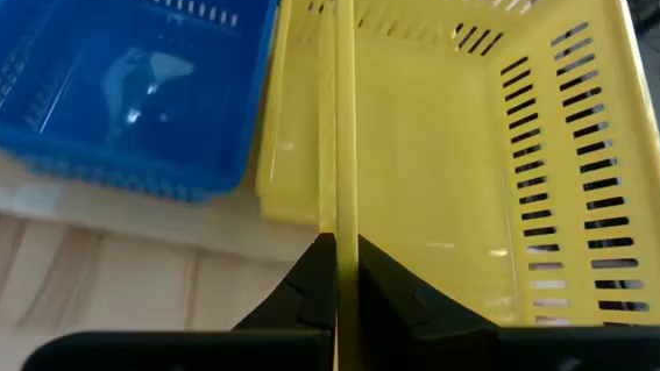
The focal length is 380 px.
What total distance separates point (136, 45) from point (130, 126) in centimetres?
5.7

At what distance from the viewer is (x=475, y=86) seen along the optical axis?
0.799 feet

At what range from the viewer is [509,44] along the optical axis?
0.236 meters

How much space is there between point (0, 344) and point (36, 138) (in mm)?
122

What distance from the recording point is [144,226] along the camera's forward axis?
0.191m

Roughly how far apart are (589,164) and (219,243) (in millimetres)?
190

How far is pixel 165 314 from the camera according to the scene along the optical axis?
0.213 m

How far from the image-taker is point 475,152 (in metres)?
0.228

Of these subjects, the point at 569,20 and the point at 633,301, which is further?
the point at 569,20

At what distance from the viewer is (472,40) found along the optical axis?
23.8cm

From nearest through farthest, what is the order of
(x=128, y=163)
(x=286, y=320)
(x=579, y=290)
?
(x=286, y=320), (x=128, y=163), (x=579, y=290)

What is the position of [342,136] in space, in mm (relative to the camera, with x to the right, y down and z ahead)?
(3, -13, 102)

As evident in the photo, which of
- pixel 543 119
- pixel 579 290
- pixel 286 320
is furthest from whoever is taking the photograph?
pixel 543 119

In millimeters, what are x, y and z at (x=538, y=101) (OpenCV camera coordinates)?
(116, -47, 217)

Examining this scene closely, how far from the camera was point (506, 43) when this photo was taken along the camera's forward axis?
236mm

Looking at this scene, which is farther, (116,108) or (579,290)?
(116,108)

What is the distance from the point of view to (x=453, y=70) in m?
0.243

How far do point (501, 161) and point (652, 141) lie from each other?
0.074 metres

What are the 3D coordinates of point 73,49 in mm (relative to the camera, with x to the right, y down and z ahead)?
(-149, -79, 214)

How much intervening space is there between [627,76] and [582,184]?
0.051 metres

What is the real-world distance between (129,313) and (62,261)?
48 mm

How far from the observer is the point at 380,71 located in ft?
0.744

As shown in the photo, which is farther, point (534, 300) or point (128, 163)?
point (534, 300)
